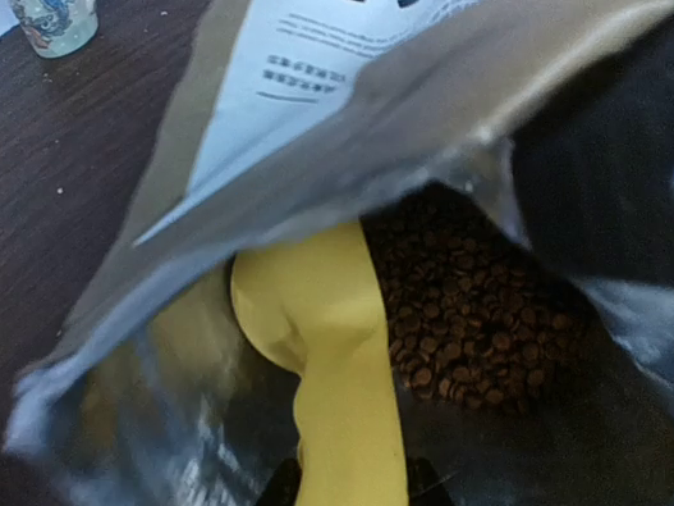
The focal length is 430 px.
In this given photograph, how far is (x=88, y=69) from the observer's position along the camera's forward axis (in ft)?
1.114

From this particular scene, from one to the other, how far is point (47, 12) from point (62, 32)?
2.9 cm

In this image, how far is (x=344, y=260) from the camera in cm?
11.4

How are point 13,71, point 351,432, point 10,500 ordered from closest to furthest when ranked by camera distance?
point 351,432, point 10,500, point 13,71

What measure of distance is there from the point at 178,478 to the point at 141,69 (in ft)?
1.095

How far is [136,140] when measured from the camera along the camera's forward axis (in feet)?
1.011

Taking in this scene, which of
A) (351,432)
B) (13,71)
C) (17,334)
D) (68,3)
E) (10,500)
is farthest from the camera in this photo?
(13,71)

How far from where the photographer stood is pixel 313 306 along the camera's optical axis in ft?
0.356

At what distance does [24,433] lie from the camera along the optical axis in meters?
0.210

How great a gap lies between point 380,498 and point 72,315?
253mm

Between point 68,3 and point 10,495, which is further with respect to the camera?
point 68,3

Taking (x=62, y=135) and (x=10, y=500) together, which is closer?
(x=10, y=500)

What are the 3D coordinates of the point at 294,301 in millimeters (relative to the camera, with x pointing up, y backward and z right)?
(-13, -110, -11)

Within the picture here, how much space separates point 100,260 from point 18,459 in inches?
5.78

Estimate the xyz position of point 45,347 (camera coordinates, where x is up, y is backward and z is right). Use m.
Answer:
(-0.062, -0.236, -0.193)

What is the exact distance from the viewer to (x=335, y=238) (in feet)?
0.385

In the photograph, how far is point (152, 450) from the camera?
219 millimetres

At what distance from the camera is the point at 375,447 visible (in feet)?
0.258

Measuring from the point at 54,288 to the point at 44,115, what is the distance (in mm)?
173

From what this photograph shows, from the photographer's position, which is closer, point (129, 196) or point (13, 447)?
point (13, 447)

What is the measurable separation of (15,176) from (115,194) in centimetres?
10.5

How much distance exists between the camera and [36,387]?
0.223 m

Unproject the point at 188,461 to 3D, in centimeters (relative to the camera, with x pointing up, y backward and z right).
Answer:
(-12.2, -22.3, -8.8)
